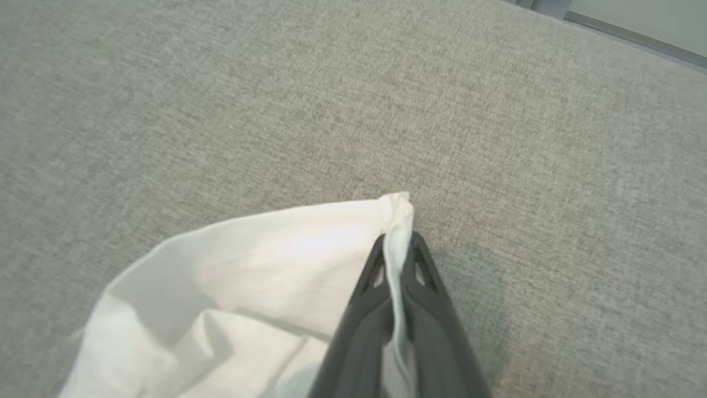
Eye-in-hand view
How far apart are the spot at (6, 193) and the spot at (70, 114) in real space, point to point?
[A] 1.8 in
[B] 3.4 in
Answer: A
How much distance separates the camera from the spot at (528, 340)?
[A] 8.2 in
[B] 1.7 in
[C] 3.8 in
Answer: C
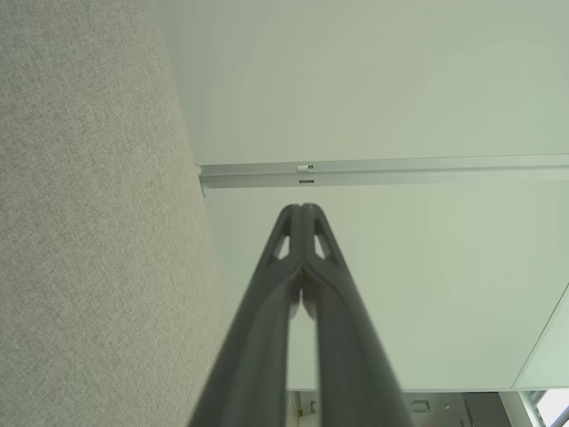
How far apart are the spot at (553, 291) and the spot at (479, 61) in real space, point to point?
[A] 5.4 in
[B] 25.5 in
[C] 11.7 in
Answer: B
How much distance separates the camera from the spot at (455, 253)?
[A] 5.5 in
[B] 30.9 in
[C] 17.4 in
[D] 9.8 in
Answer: B
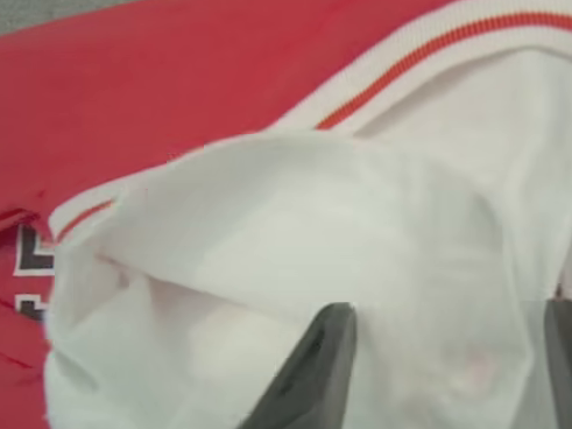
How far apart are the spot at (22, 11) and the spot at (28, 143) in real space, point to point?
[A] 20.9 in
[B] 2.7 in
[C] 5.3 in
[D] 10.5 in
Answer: B
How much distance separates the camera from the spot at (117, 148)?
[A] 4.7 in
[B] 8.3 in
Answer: B
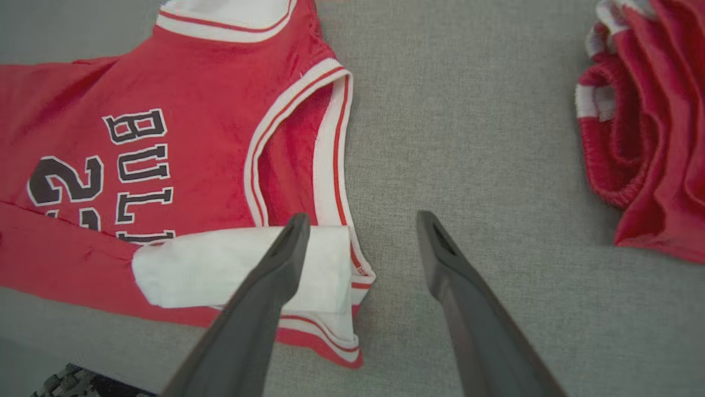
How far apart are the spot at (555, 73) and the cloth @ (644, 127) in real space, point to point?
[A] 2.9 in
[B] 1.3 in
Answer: A
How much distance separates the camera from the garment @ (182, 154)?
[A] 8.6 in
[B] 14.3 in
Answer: A
